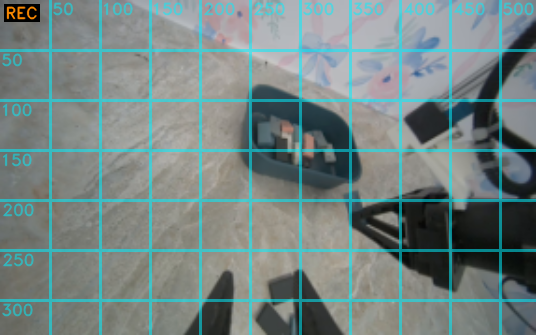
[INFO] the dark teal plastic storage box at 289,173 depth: 0.325 metres
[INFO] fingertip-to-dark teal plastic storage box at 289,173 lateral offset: right: 0.044 metres
